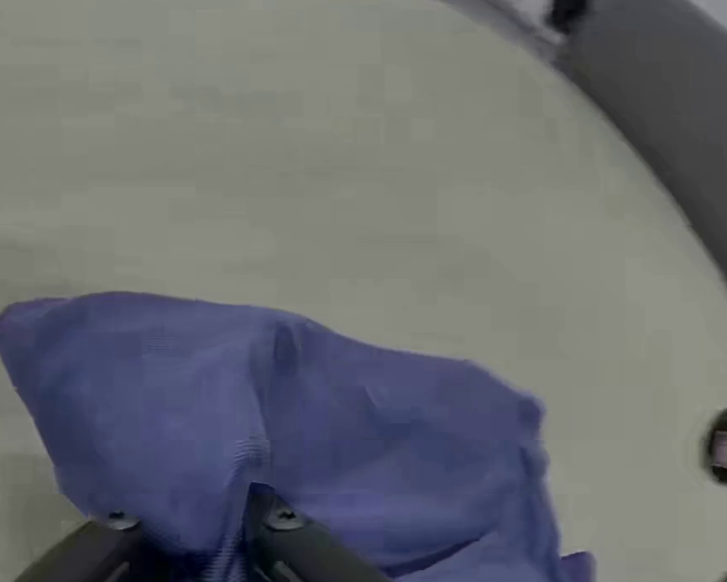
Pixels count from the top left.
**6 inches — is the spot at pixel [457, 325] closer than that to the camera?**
no

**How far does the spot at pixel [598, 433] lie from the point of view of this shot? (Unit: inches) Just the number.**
14.5

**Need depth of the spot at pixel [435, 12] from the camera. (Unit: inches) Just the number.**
43.3

